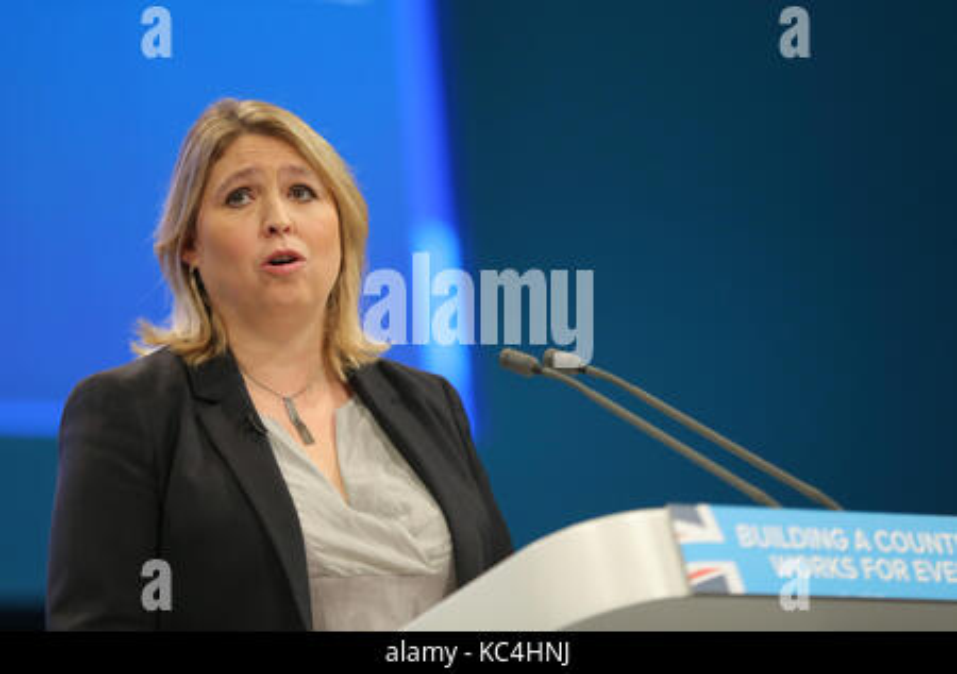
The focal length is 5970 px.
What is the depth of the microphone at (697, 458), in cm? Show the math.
Opposite edges: (499, 352), (780, 505)
Real span across the view ~ 30.4 cm
Apparent span = sqrt((780 - 499)**2 + (505 - 352)**2) = 320 px
Depth = focal length * real span / apparent span = 5970 * 30.4 / 320 = 567.1 cm
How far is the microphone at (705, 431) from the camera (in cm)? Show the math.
Opposite edges: (544, 354), (841, 507)
Real span across the view ~ 31.8 cm
Apparent span = sqrt((841 - 544)**2 + (507 - 354)**2) = 334 px
Depth = focal length * real span / apparent span = 5970 * 31.8 / 334 = 568.4 cm
